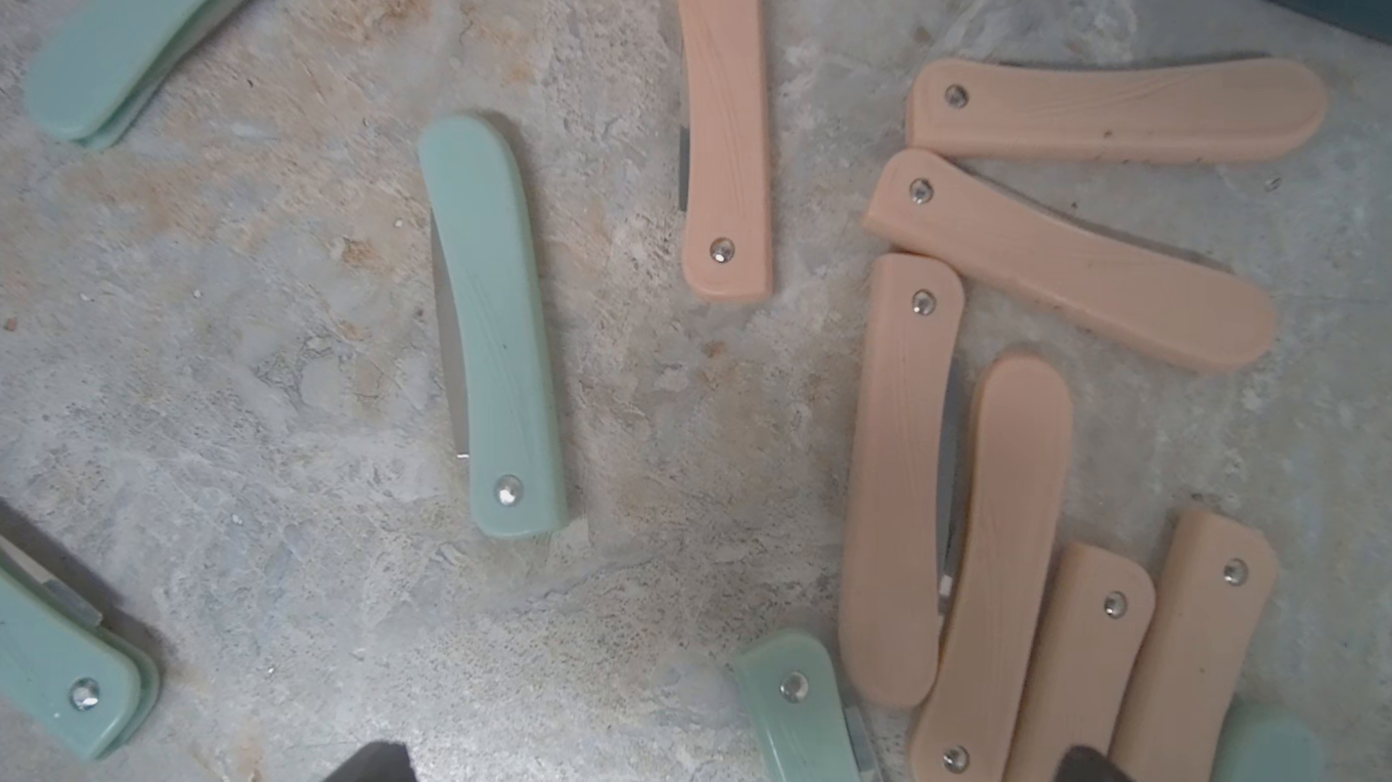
The peach knife at (1226, 111) lies at roughly 6.3 inches from the camera.
For the peach knife at (1226, 111), the width is 0.8 inches.
The span of the peach knife at (1226, 111) along its longest direction is 4.0 inches.
